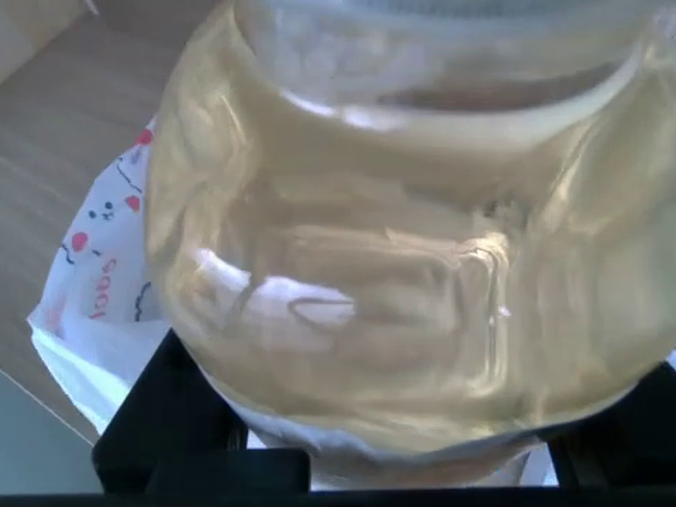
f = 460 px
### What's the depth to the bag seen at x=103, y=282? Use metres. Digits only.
0.283

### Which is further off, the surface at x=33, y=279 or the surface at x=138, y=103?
surface at x=138, y=103

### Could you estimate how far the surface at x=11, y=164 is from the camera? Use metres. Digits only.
0.436

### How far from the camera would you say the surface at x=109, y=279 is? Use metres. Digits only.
0.287

